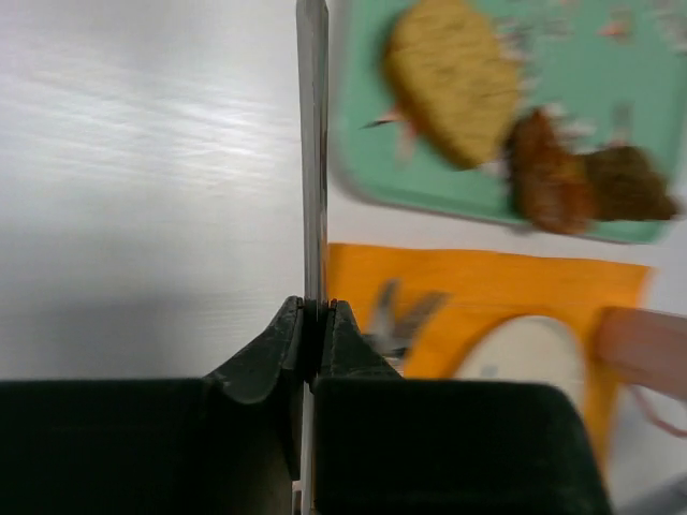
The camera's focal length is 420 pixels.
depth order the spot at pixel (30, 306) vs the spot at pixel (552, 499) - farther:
The spot at pixel (30, 306).
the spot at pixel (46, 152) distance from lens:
7.5 inches.
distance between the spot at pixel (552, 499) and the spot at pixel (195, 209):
8.8 inches.
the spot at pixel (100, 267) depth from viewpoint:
8.2 inches.
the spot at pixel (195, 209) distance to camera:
9.0 inches.
